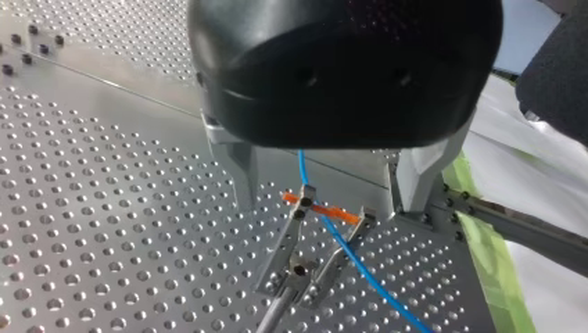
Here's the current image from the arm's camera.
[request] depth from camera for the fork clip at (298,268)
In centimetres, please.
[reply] 19.3 centimetres or so.
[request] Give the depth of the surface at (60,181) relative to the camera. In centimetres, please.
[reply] The depth is 33.6 centimetres.
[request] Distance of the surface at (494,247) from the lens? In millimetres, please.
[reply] That's 478 millimetres.
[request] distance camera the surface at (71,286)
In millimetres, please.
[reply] It's roughly 275 millimetres from the lens.
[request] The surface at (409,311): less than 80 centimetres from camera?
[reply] Yep.
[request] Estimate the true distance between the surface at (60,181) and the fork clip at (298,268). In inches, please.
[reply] My estimate is 9.5 inches.
